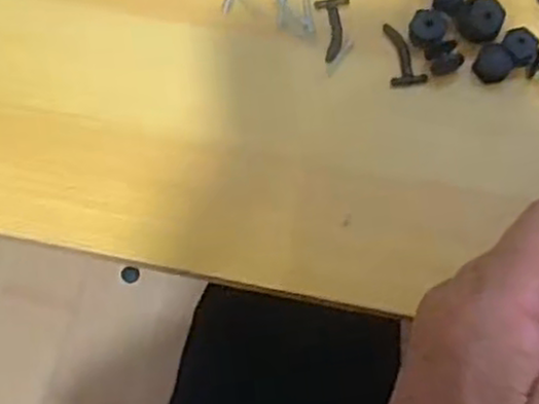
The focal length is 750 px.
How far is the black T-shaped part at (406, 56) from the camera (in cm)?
28.6
